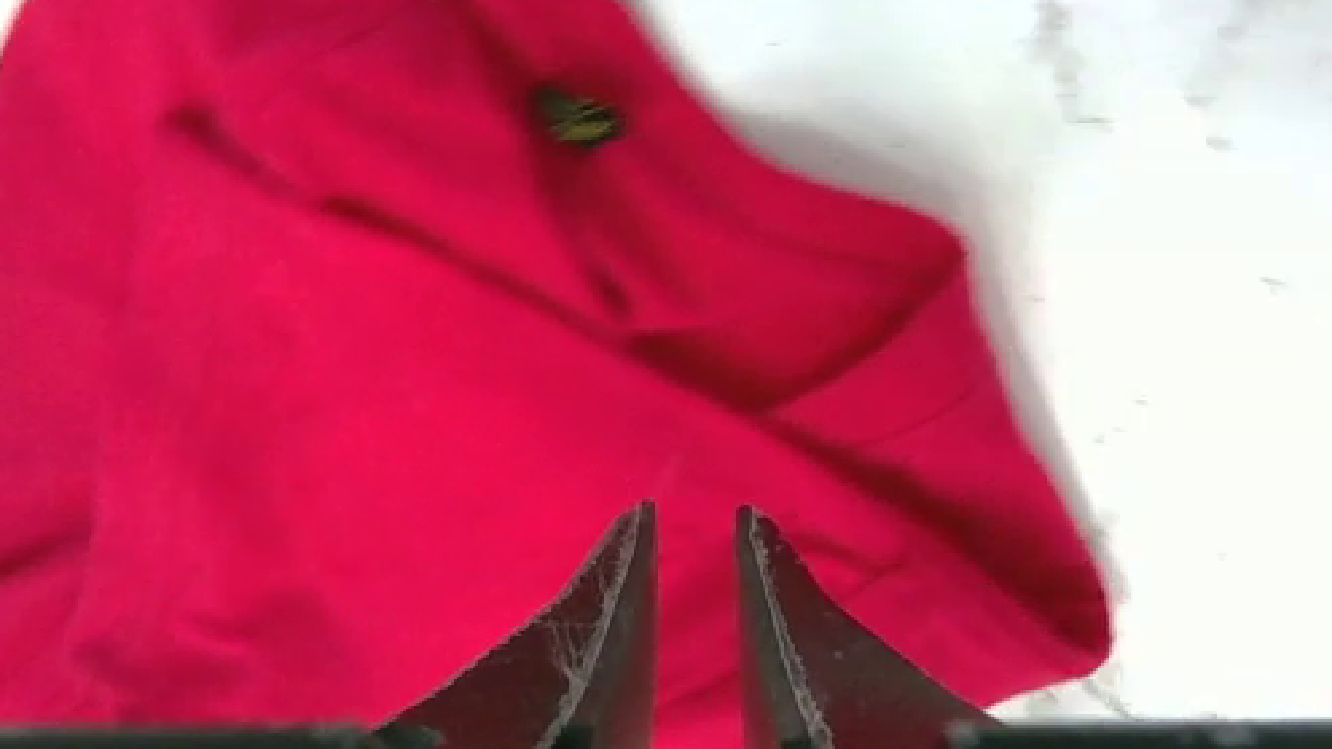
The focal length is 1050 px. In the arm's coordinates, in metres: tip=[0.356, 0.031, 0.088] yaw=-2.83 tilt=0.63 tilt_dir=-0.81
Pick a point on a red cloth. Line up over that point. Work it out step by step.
Red cloth: pixel (286, 363)
Spot straight below the gripper: (772, 432)
Offset right in the picture ≈ -0.102 m
Offset up in the picture ≈ 0.007 m
Picture right, in the arm's axes = (cos(yaw), sin(yaw)) = (cos(-2.83), sin(-2.83)) = (-0.952, -0.307)
Picture up, in the arm's axes = (-sin(yaw), cos(yaw)) = (0.307, -0.952)
Move = offset right × picture right + offset up × picture up = -0.102 × (-0.952, -0.307) + 0.007 × (0.307, -0.952) = (0.099, 0.025) m
Goal = tip + move = (0.356, 0.031) + (0.099, 0.025) = (0.455, 0.056) m
Distance to move = √(0.099² + 0.025²) = 0.102 m
Lined up before moving (within 0.02 m)? 0.102 ≥ 0.02, so no
